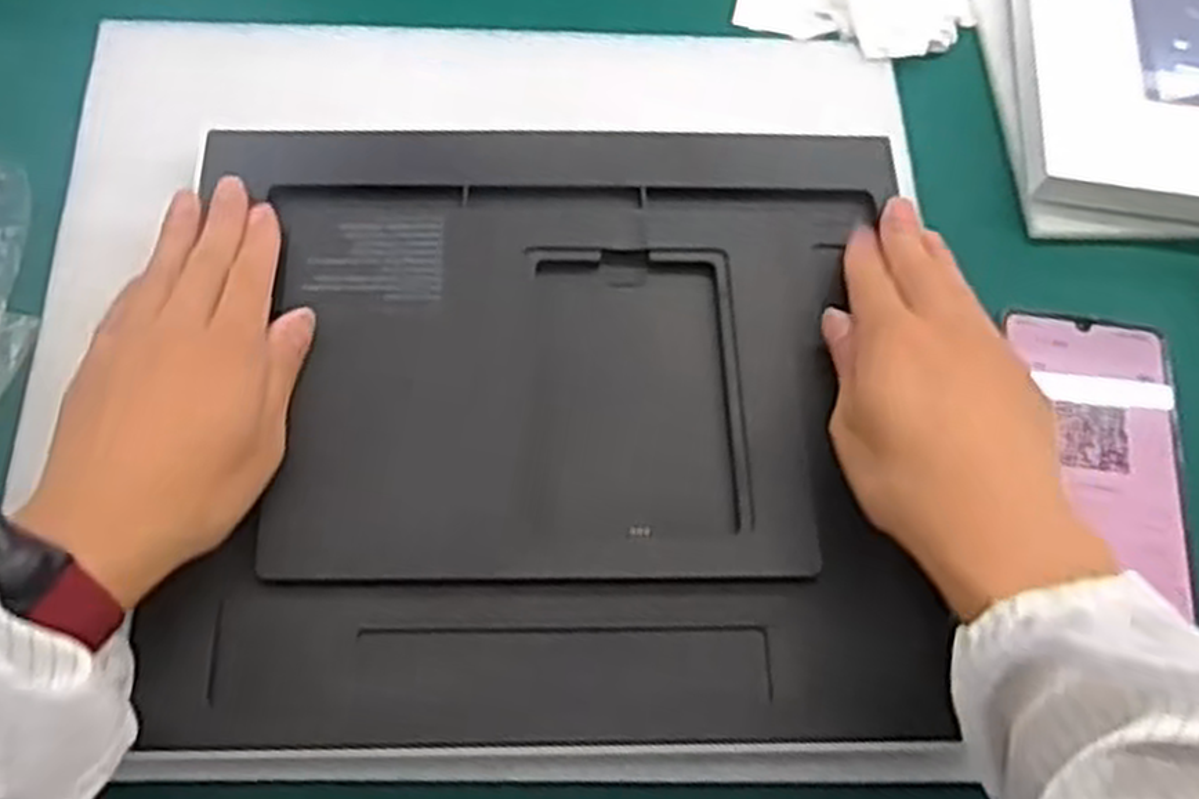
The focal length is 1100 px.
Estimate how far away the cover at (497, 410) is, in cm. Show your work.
Edges: (137, 633), (952, 633)
Actual span ≈ 31.3 cm
Span in pixels = 952 − 137 = 815 px
Distance from the camera = focal length × actual span ÷ span in pixels = 1100 × 31.3 ÷ 815 = 42.2 cm
